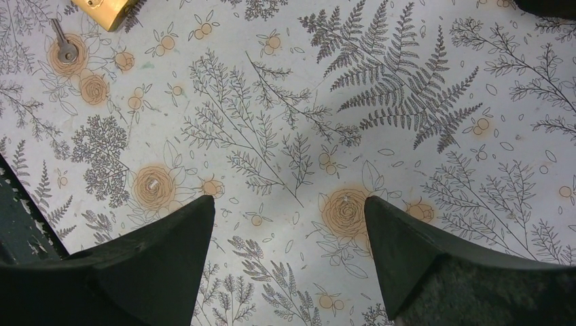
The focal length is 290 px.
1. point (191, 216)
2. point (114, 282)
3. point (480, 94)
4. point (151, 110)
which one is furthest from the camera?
point (151, 110)

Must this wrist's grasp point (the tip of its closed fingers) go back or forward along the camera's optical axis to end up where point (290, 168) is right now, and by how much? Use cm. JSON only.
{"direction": "forward", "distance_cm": 9.5}

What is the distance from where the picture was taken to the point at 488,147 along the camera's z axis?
0.738 feet

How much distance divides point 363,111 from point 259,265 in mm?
156

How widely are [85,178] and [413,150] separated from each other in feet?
0.953

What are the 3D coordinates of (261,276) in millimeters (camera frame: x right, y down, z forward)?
(-25, 94, 251)

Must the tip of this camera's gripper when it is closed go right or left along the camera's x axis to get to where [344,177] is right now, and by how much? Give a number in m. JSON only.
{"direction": "right", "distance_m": 0.045}

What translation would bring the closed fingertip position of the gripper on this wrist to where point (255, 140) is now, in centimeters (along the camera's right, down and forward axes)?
(-2.9, -4.0, 9.8)

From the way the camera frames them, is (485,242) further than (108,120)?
No

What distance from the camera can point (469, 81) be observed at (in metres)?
0.225

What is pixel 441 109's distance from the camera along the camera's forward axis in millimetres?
228

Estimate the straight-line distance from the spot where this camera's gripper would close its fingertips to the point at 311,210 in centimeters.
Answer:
9.8

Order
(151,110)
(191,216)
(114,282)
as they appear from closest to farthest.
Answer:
(114,282), (191,216), (151,110)

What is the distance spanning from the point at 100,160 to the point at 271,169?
0.521 ft

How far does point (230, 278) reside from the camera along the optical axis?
254mm

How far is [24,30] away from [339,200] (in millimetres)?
329

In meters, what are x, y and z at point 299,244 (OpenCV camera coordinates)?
(0.007, 0.065, 0.246)

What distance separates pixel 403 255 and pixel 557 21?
0.241m

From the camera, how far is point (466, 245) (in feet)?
0.276

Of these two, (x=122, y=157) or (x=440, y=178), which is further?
(x=122, y=157)

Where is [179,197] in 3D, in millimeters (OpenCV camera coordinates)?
(-98, 27, 258)

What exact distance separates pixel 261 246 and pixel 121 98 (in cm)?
18.2

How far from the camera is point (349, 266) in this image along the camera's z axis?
24.1 centimetres

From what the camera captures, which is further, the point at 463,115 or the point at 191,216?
the point at 463,115

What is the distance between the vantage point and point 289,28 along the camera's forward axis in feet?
0.792

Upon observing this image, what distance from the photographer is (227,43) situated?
24.8 centimetres

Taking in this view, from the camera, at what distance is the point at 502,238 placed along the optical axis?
0.226 meters
